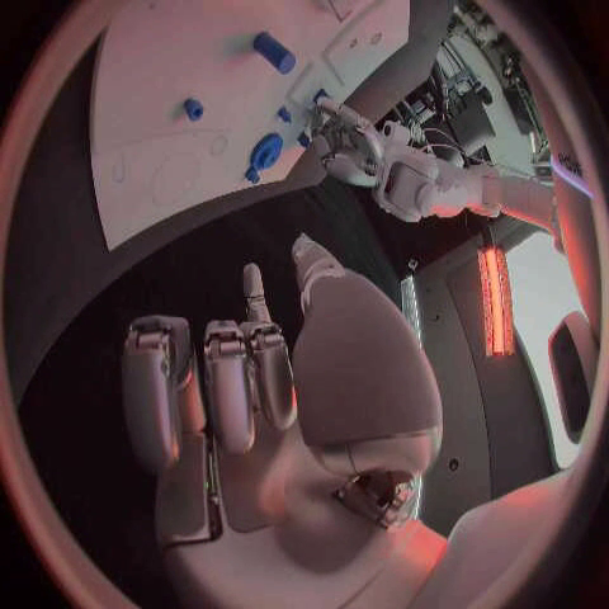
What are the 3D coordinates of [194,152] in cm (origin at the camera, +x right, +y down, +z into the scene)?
(-11.6, -13.4, 13.9)

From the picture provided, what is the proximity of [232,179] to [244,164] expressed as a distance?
28mm

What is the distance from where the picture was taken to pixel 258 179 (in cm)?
26.4

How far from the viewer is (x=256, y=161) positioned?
230 mm

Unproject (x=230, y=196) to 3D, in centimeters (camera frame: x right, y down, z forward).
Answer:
(-13.8, -17.1, 29.6)

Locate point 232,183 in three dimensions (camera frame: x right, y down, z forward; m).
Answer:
(-0.114, -0.164, 0.249)

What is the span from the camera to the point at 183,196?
176 millimetres

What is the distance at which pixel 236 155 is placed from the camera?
7.83 inches

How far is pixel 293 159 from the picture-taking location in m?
0.342

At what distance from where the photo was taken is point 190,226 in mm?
256

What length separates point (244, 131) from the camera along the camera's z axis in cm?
17.0

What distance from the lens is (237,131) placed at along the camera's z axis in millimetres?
162

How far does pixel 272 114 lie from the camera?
177 millimetres

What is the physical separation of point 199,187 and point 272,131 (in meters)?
0.127
